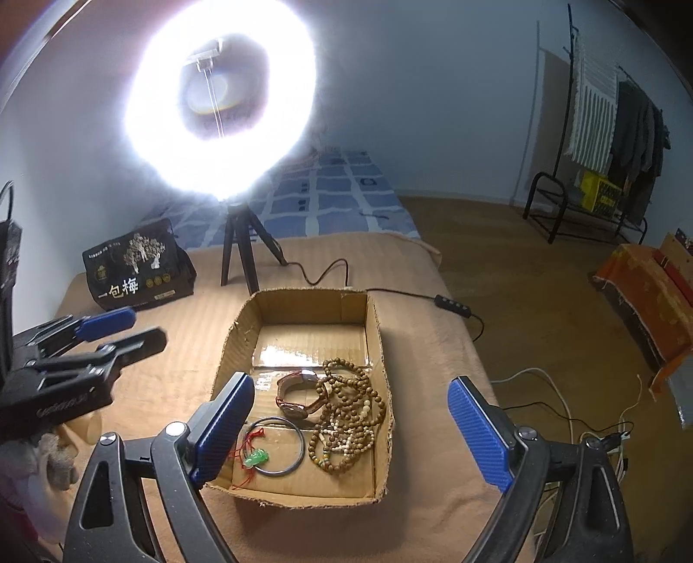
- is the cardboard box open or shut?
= open at the top
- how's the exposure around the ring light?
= blown out, very bright glare
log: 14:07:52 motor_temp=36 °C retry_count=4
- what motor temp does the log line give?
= 36 °C
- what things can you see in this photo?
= there's a cardboard box with beads, a watch and a bangle in it, plus a ring light on a tripod, a black printed bag, a bed, a clothes rack and some gripper jaws.
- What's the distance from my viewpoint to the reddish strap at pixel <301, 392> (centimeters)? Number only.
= 29.1
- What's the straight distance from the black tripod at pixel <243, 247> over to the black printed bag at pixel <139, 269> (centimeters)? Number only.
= 22.9
